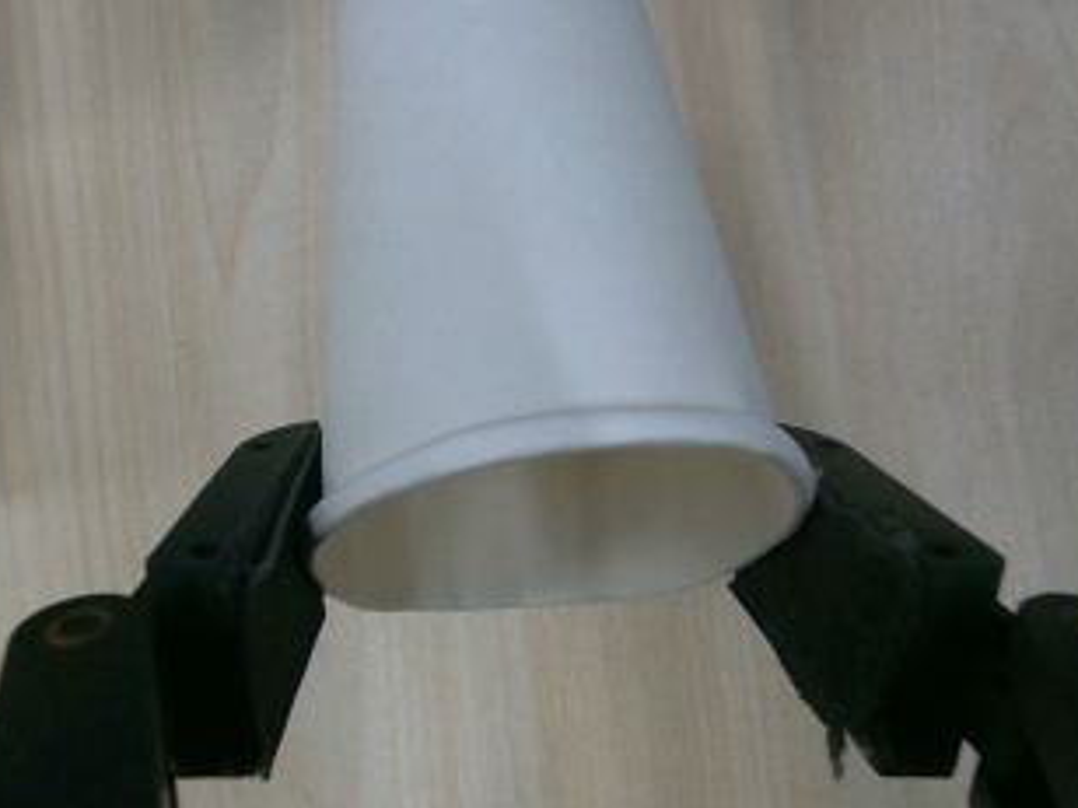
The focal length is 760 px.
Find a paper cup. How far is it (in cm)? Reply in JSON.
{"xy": [484, 386], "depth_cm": 6.5}
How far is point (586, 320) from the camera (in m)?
0.067
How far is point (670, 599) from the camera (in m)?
0.181
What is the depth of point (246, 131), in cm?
20.6
